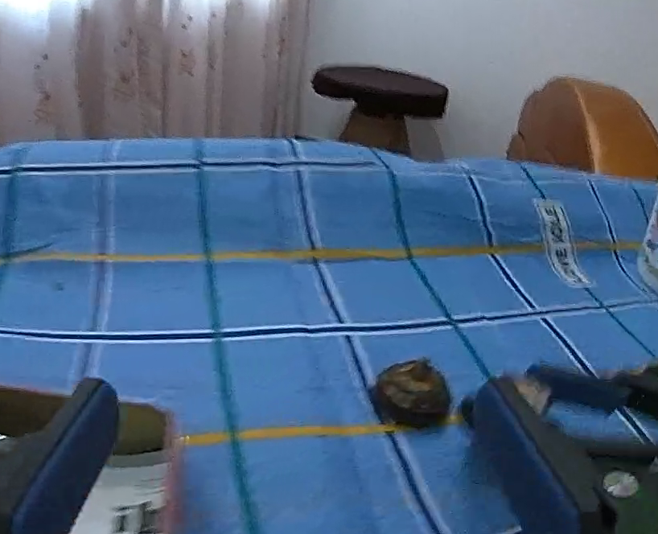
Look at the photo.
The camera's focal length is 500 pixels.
How far away does the point at (262,38) sit from the point where this was shot, in cm? Just the number. 196.8
depth from camera for the point at (251,321)
[cm] Just the number. 30.3
Compared with the point at (67,329), is the point at (639,134) farther from the camera? (yes/no) Yes.
